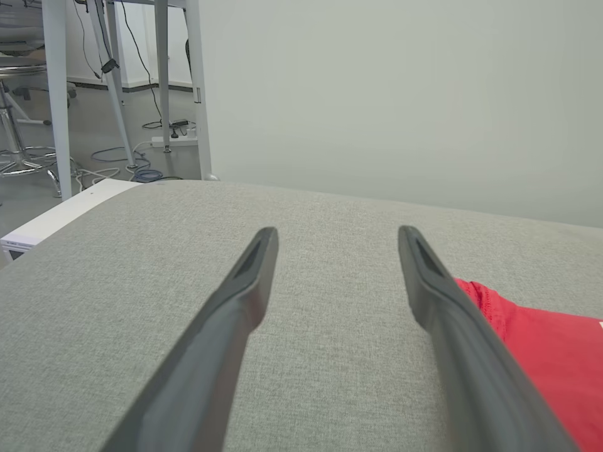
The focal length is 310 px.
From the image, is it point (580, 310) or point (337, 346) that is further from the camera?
point (580, 310)

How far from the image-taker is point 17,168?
1.18m

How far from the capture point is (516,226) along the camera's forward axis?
445mm

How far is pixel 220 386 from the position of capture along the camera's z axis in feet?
0.22

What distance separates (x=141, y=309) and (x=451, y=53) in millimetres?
651

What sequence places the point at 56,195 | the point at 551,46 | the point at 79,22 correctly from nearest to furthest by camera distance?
the point at 551,46 < the point at 56,195 < the point at 79,22

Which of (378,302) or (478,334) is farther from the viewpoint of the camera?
(378,302)

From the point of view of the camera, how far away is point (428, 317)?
81mm

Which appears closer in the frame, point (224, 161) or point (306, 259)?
point (306, 259)

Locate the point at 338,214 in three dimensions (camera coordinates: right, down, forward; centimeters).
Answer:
(5.3, -1.7, 43.2)

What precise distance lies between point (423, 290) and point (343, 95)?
2.083ft

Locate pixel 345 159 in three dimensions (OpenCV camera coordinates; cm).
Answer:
(10.5, -15.9, 71.2)

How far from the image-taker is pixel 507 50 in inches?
20.69

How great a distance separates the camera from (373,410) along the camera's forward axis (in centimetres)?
21.0

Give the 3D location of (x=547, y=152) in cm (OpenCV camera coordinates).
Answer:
(52.7, -15.7, 60.0)

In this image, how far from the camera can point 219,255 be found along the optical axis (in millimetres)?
340

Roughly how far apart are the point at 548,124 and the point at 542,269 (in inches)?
16.28

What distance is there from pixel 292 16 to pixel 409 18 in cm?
22.6

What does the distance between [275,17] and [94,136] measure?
5.383 feet

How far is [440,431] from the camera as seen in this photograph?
19.9cm

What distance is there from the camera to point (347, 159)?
0.71m

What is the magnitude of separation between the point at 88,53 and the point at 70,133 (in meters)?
1.13

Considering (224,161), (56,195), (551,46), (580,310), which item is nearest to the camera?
(580,310)
